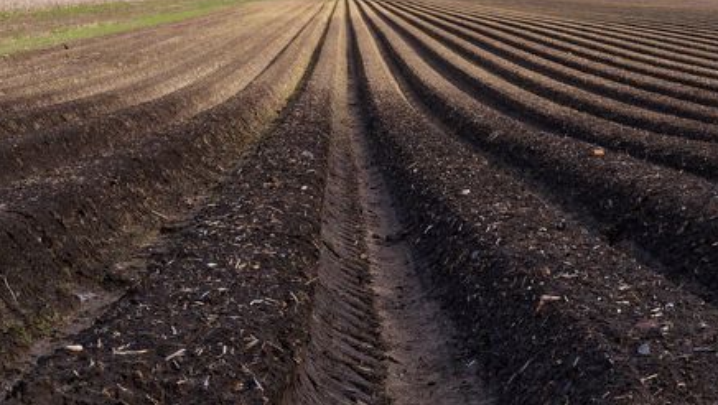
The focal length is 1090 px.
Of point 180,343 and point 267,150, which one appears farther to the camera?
point 267,150

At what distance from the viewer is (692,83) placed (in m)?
25.0

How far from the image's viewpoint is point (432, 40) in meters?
41.5

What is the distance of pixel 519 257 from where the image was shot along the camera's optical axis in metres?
9.11

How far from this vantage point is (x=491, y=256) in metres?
9.32

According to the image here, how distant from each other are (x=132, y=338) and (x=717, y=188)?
7643 millimetres

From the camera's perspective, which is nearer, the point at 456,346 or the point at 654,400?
the point at 654,400

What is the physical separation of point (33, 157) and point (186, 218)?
3.05 m

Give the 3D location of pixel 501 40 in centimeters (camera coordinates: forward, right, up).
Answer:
(4103, 526, 602)

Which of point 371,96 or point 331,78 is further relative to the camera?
point 331,78

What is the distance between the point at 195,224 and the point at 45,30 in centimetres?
3170

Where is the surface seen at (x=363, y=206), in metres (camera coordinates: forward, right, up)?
(13.24, 0.04, -0.05)

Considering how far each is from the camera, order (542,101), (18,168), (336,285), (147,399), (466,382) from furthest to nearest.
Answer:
1. (542,101)
2. (18,168)
3. (336,285)
4. (466,382)
5. (147,399)

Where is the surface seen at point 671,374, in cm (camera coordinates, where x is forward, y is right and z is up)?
(668, 187, -104)

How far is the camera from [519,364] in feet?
23.8

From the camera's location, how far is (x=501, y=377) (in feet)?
23.8

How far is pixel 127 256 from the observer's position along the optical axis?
10351 mm

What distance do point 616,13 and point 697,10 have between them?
6655 mm

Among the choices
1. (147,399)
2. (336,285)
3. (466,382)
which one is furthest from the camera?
(336,285)

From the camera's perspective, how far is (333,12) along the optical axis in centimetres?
6731

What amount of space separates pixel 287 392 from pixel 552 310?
222 centimetres

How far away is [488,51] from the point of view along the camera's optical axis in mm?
35568

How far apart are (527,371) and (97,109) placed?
524 inches
